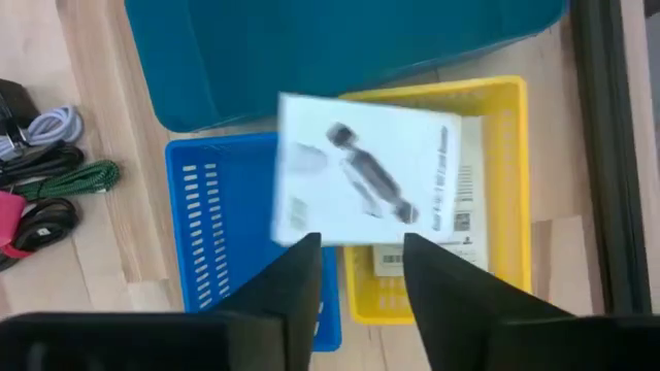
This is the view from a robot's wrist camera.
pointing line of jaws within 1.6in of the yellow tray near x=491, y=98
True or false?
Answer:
false
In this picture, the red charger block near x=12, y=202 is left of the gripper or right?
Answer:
left
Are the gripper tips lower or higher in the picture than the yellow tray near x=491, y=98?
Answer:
lower
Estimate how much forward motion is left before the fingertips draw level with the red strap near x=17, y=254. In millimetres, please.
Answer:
167mm
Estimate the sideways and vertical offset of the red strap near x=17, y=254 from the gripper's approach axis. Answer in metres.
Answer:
left 0.301m / down 0.108m
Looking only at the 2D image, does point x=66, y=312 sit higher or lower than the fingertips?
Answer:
lower
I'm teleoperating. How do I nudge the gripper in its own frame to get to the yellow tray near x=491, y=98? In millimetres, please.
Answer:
right 90mm / up 35mm / forward 123mm
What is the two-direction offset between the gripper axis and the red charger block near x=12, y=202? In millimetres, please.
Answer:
left 284mm / down 55mm
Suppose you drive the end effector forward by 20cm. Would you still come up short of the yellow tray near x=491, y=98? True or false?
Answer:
false
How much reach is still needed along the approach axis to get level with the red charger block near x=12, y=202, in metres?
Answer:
0.164m
